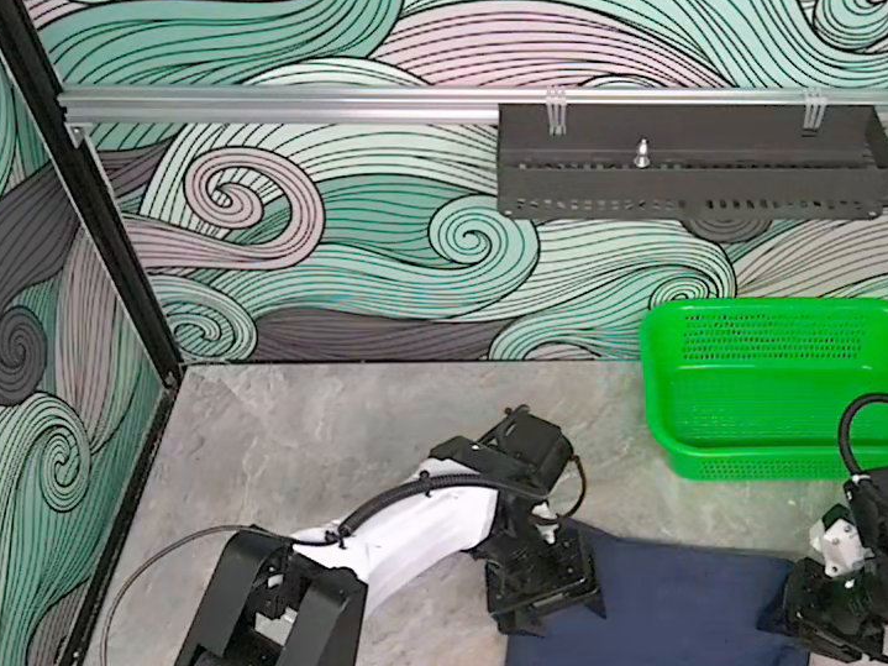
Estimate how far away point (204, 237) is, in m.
1.14
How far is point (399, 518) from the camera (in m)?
0.62
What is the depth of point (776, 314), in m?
1.20
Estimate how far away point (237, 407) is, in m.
1.21
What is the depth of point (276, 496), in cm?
110.5
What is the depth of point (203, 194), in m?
1.09
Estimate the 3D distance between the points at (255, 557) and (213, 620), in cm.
4.7
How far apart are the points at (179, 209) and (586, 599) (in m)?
0.71
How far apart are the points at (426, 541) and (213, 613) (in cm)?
15.2
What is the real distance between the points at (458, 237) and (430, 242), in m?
0.04
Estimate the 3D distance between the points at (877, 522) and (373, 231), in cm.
70.6
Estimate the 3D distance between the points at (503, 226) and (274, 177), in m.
0.28
